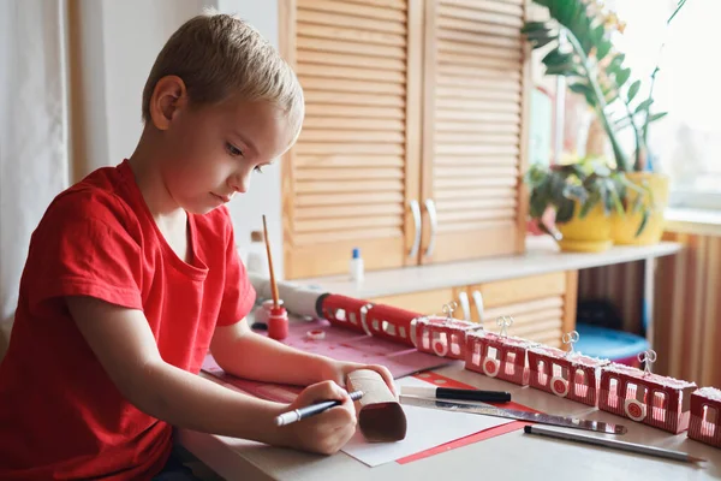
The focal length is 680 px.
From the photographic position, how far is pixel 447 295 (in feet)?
6.57

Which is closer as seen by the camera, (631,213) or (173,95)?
(173,95)

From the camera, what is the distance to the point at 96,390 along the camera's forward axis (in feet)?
2.77

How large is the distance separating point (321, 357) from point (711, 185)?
238 cm

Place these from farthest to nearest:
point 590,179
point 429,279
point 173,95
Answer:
point 590,179
point 429,279
point 173,95

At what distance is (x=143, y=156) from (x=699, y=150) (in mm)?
2577

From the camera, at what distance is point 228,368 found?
1.07m

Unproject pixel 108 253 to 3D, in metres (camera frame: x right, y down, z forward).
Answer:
(-0.29, 0.01, 0.79)

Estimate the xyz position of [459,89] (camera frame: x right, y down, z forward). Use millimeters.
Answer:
(318, -484, 2197)

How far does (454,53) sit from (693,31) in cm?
112

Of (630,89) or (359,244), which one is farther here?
(630,89)

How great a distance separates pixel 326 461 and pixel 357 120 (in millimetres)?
1340

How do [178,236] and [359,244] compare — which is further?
[359,244]

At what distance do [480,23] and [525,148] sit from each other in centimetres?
48

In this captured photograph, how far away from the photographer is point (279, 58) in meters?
0.89

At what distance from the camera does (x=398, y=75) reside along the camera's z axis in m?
2.03

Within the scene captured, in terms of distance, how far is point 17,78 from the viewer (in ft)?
4.55

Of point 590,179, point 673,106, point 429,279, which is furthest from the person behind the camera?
point 673,106

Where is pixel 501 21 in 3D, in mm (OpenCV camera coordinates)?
(473, -735, 2295)

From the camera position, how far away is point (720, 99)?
8.88 feet

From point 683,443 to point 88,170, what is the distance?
53.9 inches

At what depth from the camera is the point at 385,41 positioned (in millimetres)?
1980

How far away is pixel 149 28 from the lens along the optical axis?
159 cm
